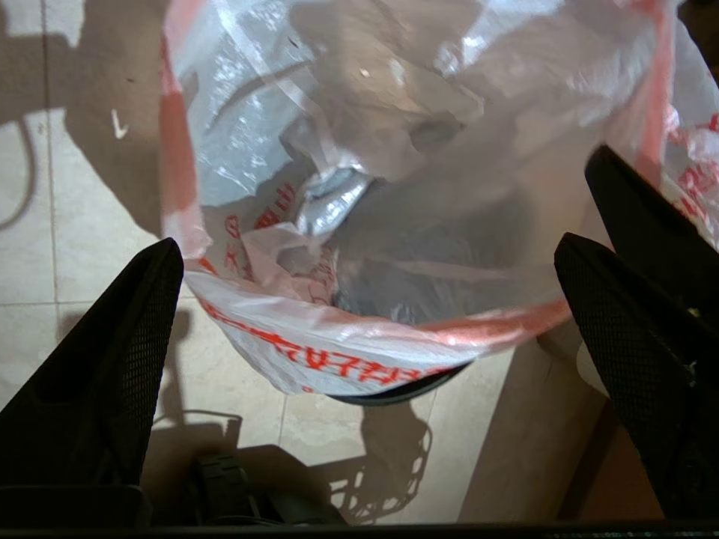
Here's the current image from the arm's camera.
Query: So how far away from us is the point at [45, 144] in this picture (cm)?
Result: Approx. 47.5 centimeters.
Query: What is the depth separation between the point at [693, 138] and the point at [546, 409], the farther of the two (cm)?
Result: Approx. 63.6 centimeters.
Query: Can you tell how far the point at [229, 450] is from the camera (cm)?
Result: Approx. 72.8 centimeters.
